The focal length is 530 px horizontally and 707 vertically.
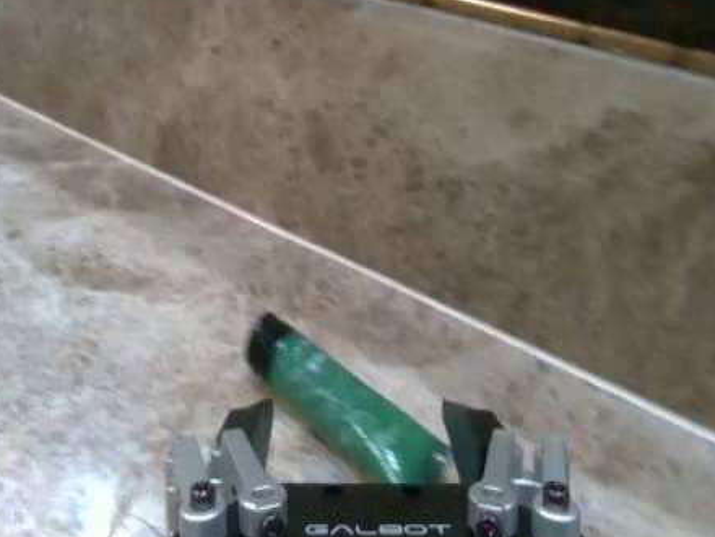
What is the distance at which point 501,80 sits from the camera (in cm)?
23.0

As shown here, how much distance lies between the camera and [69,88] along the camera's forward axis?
15.39 inches

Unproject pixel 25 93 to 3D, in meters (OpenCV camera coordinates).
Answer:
(-0.277, -0.109, 0.424)

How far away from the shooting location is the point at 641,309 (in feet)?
0.777

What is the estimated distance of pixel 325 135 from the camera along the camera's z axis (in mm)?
286

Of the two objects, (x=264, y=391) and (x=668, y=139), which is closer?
(x=668, y=139)

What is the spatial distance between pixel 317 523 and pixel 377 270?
0.182m

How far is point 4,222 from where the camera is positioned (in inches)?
13.31

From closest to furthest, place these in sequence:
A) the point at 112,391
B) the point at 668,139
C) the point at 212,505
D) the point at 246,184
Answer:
the point at 212,505 < the point at 668,139 < the point at 112,391 < the point at 246,184

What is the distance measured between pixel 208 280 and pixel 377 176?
0.111 meters

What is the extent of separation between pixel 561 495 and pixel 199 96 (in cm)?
27.3

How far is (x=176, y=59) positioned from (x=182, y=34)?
0.049ft

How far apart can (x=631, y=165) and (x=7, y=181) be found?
15.56 inches

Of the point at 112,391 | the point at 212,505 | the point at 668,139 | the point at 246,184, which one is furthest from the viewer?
the point at 246,184

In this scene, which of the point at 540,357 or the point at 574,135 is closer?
the point at 574,135

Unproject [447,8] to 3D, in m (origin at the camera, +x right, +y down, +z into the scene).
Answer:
(0.040, -0.086, 0.234)

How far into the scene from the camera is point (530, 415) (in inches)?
10.00

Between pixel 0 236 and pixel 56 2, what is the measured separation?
13.1 cm

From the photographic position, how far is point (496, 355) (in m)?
0.275

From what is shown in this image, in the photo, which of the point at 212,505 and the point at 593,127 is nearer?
the point at 212,505

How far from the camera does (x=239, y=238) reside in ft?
1.095

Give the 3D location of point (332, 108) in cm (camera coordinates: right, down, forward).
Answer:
(-1.4, -6.3, 27.8)

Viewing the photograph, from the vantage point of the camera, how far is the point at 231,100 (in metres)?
0.312
